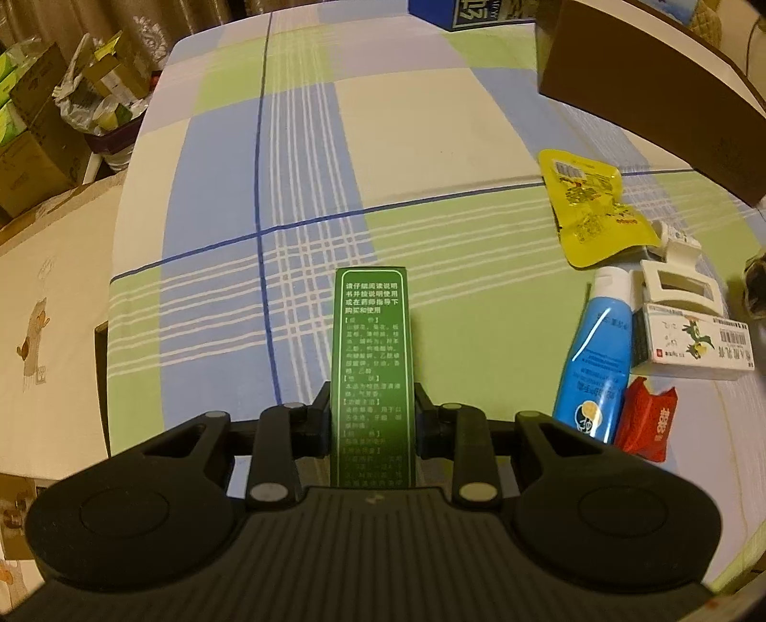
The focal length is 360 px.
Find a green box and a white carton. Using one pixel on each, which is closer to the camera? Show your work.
Green box: at (373, 396), depth ≈ 12.4 cm
White carton: at (674, 342), depth ≈ 15.5 cm
Compare the depths: 12.4 < 15.5
Answer: green box
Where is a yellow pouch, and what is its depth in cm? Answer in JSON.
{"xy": [597, 227], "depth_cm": 20.9}
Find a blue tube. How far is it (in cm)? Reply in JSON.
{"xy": [597, 370], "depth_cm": 16.6}
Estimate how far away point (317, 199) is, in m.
0.237
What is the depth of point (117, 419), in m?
0.173
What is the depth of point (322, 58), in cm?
32.2
